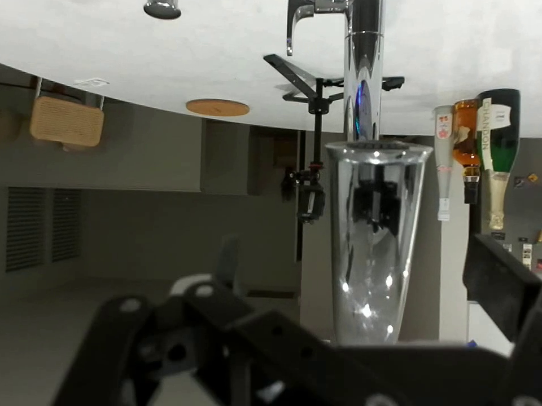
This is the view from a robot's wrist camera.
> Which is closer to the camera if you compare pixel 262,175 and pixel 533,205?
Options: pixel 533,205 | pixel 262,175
pixel 533,205
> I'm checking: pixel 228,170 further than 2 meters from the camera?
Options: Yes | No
Yes
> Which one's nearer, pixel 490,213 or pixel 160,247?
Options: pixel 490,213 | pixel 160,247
pixel 490,213
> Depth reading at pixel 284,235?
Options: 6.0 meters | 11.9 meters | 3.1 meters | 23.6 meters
6.0 meters
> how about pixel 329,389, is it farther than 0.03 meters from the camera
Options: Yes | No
Yes
